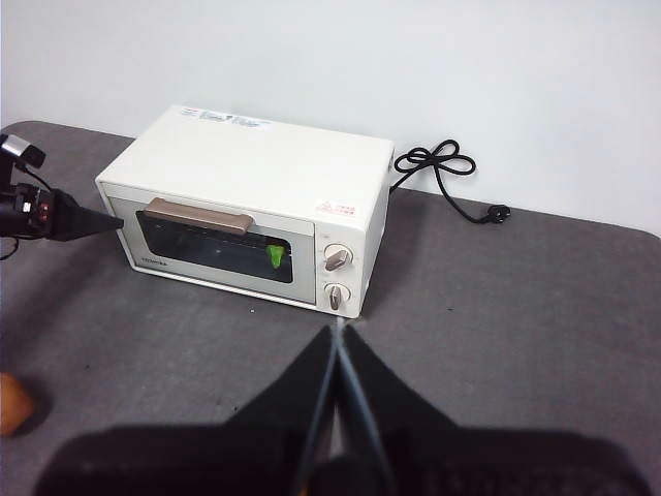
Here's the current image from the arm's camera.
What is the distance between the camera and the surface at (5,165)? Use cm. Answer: 53.8
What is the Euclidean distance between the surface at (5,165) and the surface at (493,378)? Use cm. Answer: 67.0
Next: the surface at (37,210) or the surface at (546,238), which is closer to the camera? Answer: surface at (37,210)
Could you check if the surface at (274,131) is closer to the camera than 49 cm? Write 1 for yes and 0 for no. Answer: 0
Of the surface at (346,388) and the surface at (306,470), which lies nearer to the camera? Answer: surface at (306,470)
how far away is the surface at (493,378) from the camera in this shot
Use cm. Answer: 64.9
